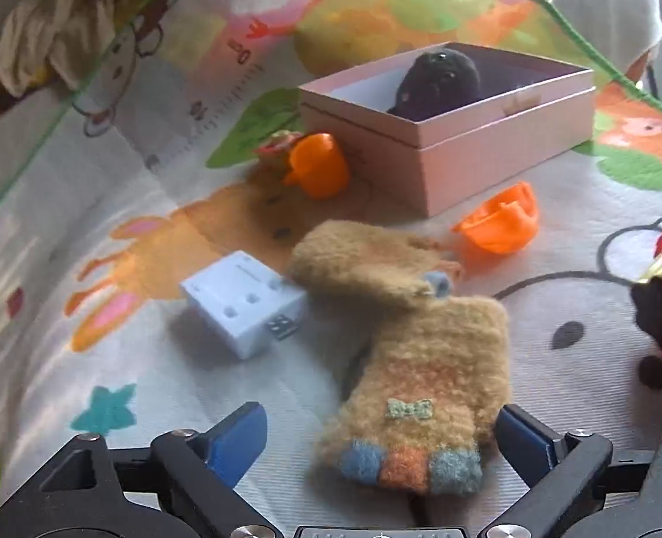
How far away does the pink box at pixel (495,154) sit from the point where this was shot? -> Roughly 286 mm
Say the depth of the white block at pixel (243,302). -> Roughly 235 mm
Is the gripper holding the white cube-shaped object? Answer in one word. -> No
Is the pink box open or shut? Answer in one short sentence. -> The pink box is open.
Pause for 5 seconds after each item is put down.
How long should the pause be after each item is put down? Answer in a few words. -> 5 seconds
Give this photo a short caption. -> Fuzzy knitted item and toys on a printed mat
